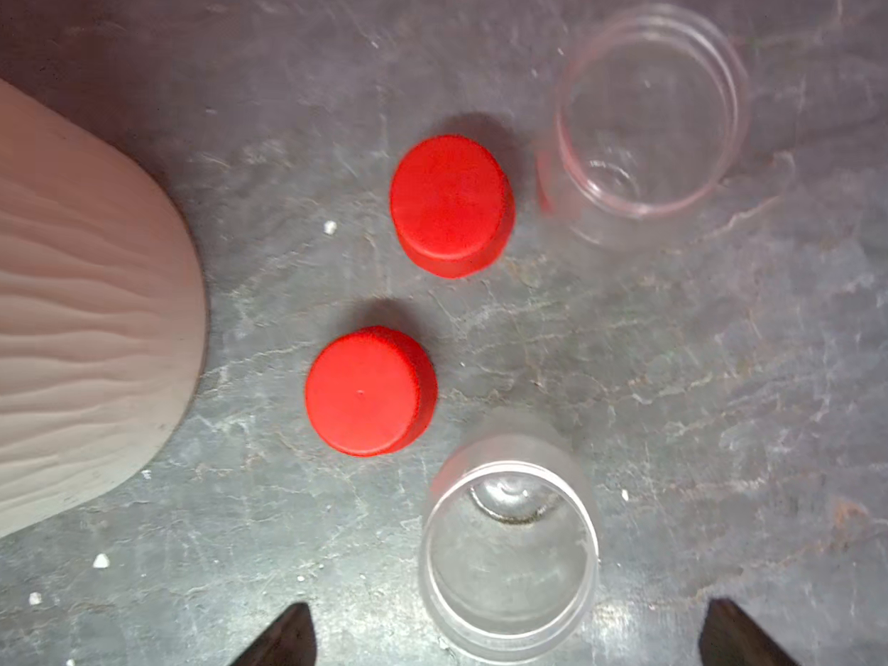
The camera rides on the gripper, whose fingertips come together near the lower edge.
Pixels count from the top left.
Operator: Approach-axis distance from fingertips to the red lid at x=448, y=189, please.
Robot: About 8.1in, forward only.
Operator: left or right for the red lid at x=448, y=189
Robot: That's left.
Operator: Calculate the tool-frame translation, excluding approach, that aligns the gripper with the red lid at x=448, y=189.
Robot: It's 1.3in left and 2.0in up in the gripper's frame.
